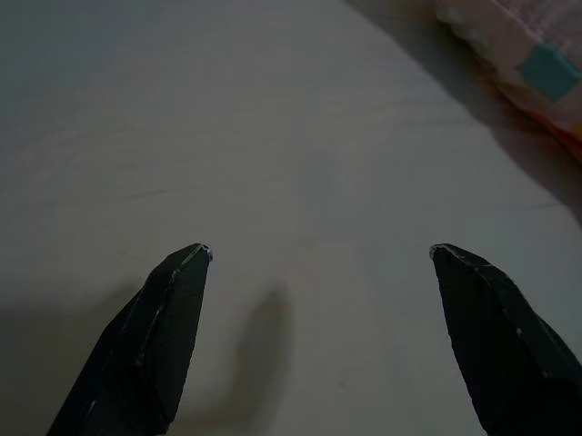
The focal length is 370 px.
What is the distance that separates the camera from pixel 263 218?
7.87 inches

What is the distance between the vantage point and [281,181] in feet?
0.709

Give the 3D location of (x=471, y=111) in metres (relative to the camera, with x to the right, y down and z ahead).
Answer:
(0.148, -0.088, 0.307)

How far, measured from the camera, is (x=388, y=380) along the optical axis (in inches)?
6.39

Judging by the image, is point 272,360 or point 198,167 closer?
point 272,360

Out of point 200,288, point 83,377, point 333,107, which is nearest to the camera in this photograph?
point 83,377

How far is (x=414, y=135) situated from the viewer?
10.69 inches

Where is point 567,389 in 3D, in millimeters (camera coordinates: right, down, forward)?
(45, 29, 61)

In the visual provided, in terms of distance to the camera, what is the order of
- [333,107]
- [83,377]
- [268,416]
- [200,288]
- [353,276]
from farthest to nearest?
[333,107]
[353,276]
[268,416]
[200,288]
[83,377]

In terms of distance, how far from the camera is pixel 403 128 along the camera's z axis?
0.895 ft

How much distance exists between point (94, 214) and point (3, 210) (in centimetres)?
4.2

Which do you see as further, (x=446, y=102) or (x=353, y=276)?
(x=446, y=102)

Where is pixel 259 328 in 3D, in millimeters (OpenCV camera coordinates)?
(-16, 51, 169)

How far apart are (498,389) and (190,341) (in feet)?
0.226

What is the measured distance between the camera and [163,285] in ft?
0.265

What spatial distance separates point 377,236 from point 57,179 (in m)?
0.175

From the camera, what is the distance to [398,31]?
0.347m

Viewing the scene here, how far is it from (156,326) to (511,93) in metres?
0.336

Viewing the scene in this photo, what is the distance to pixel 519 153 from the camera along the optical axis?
0.949 feet

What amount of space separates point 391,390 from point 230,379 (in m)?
0.069

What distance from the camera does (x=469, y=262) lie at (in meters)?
0.090

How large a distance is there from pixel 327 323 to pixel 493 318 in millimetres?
106

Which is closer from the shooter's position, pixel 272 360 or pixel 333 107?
pixel 272 360
